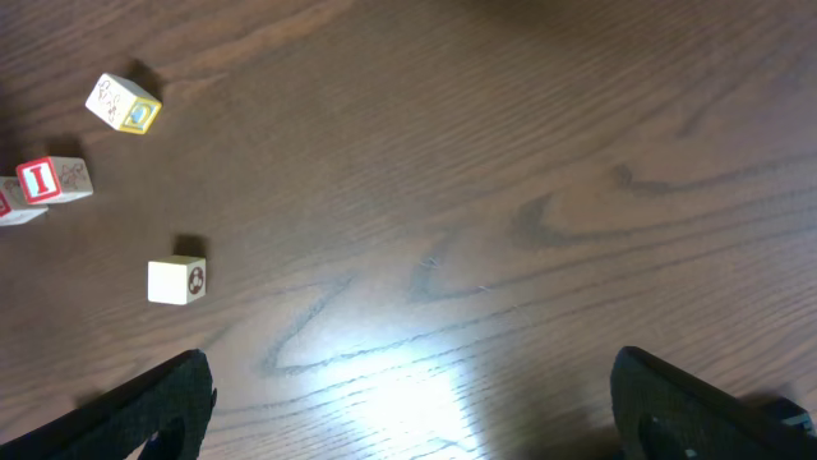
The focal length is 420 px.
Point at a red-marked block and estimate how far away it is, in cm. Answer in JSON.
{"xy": [55, 179], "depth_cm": 30.6}
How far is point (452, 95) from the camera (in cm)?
30.4
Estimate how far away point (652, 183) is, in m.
0.30
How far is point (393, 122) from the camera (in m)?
0.31
